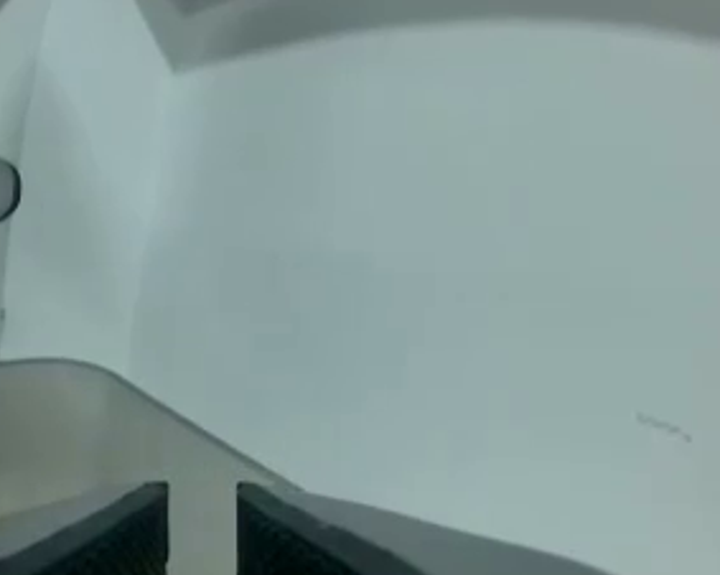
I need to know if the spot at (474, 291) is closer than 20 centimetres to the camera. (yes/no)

no

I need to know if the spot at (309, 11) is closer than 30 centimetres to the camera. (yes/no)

no

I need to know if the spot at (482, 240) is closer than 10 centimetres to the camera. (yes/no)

no

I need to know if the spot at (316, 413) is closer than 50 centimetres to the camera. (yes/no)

yes

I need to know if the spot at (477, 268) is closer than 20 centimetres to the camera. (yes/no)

no

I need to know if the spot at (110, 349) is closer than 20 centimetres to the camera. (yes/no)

no

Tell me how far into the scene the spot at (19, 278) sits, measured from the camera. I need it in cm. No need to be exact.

roughly 31 centimetres

